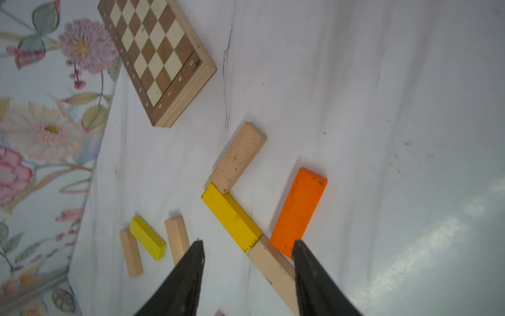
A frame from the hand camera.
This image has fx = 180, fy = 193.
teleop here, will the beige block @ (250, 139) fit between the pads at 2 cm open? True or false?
False
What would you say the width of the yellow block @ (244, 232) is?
3.2 cm
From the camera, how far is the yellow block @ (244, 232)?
21.2 cm
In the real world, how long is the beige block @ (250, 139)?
8.8 cm
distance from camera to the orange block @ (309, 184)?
17.4 cm
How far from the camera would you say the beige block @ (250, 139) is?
19.9 cm
